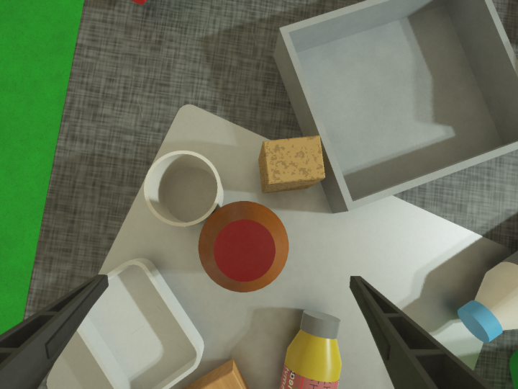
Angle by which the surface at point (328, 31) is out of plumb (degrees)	0°
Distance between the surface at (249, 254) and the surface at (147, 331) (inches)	6.8 in
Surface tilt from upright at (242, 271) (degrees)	90°
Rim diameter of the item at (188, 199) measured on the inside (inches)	1.9 in
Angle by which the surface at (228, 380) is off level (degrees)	0°
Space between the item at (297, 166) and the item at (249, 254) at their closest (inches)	0.7 in
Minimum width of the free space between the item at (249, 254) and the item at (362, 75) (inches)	2.2 in
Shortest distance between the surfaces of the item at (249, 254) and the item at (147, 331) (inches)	1.8 in
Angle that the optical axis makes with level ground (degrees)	84°
